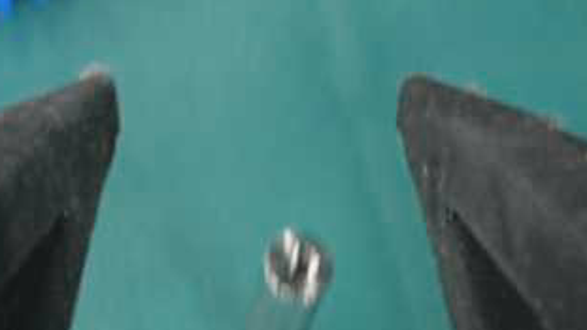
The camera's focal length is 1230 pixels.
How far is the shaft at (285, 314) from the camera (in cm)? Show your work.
True span: about 1.0 cm
Edge pixels: (256, 306), (310, 321)
Span in pixels = sqrt((310 - 256)^2 + (321 - 306)^2) = 56 px
Depth = focal length * true span / span in pixels = 1230 * 1.0 / 56 = 22.0 cm
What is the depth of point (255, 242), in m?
0.264
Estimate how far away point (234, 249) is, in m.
0.262
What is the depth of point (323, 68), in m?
0.294
